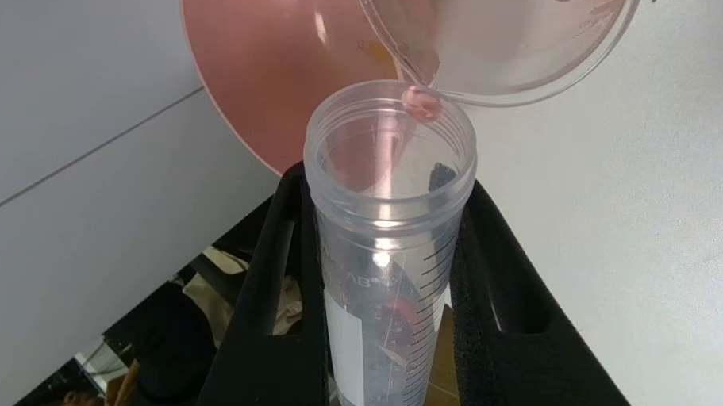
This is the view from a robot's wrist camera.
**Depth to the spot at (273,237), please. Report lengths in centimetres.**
It's 10.1 centimetres away.

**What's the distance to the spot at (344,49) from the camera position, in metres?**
Around 0.307 metres.

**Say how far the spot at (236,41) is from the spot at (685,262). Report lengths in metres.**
roughly 0.272 metres

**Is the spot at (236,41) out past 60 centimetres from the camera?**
No.

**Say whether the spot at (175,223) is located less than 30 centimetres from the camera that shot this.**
No.

